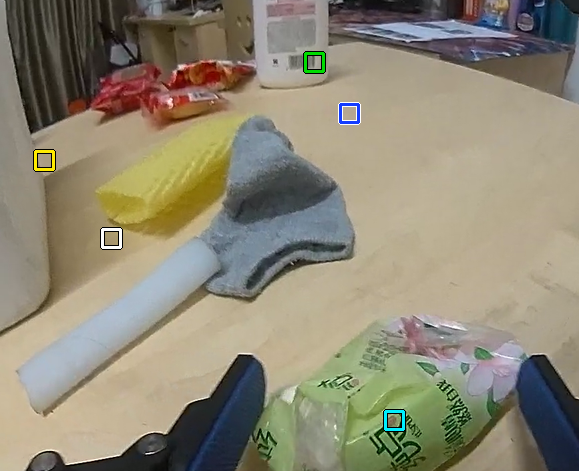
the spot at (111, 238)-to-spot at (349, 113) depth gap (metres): 0.12
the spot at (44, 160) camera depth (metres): 0.36
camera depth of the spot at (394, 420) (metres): 0.09
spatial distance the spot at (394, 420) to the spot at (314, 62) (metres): 0.40
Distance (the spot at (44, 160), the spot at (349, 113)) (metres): 0.31
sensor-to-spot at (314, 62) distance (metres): 0.41
